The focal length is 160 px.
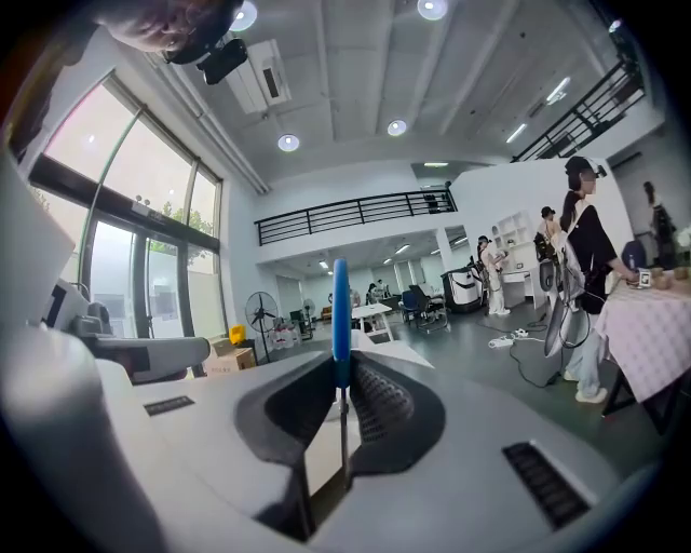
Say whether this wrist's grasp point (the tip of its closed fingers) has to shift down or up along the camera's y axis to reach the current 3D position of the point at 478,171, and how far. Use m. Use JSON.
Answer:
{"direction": "up", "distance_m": 2.496}

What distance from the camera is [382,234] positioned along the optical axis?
4105mm

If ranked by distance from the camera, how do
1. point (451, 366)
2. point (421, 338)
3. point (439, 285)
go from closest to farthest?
point (451, 366) < point (421, 338) < point (439, 285)

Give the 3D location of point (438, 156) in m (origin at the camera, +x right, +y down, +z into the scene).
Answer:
(3.100, -3.971, 4.316)

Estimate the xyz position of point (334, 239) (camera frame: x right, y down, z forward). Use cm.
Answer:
(-33.2, -89.1, 411.7)

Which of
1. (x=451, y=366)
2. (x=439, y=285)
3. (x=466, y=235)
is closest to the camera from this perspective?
(x=451, y=366)

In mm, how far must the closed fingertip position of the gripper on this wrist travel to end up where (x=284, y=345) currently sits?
4176

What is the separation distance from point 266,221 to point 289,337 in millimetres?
3287

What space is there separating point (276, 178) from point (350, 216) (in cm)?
269.8

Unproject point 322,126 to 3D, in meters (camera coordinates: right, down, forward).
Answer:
(-0.731, -4.344, 3.787)

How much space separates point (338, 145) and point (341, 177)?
1.301 metres

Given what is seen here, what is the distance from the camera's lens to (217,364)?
6.315 feet

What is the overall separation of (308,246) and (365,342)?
3.451 meters

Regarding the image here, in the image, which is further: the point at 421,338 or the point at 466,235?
the point at 466,235

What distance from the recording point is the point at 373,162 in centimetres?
442.6

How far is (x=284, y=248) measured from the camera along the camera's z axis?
4.107m

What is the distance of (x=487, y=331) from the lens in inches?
80.34

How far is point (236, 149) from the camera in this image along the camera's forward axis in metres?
2.720

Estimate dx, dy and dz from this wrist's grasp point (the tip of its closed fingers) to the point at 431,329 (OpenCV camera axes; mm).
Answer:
(1725, 1097, 2877)

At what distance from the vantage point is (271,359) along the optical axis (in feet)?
9.629

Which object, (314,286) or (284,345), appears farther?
(314,286)

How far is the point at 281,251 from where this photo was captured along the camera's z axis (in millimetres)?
4102

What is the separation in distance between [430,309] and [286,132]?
19.603ft

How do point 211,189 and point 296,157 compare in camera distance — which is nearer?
point 211,189

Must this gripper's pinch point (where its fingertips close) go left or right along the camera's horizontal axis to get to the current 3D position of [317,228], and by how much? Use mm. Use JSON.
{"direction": "left", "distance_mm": 800}

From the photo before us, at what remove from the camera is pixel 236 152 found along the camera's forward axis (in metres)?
2.794

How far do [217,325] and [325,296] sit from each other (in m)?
4.615
